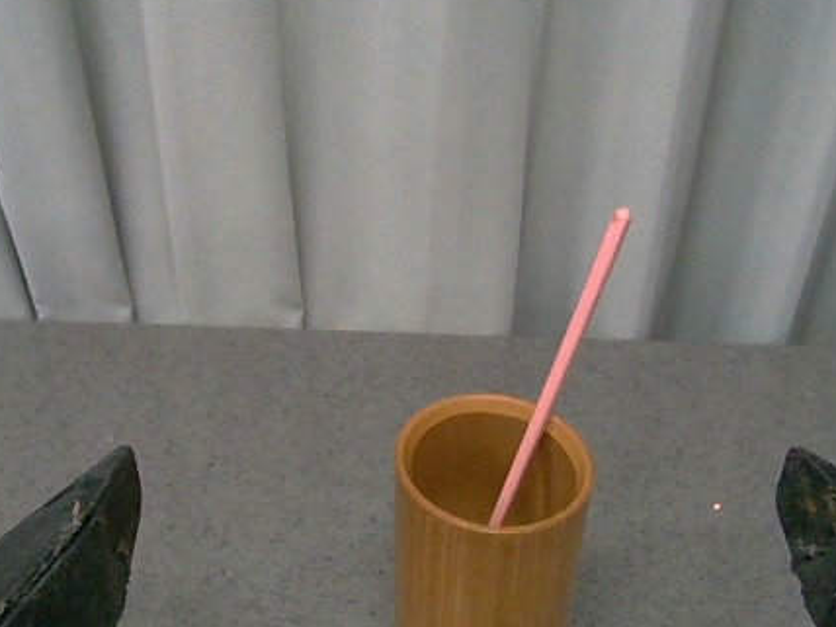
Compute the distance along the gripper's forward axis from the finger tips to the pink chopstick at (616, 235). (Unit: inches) 8.4 inches
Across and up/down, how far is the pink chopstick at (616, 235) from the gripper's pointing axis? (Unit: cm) Right by 8.9 centimetres and down by 7.0 centimetres
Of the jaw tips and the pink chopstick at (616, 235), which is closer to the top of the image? The pink chopstick at (616, 235)
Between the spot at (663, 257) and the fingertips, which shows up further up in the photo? The spot at (663, 257)
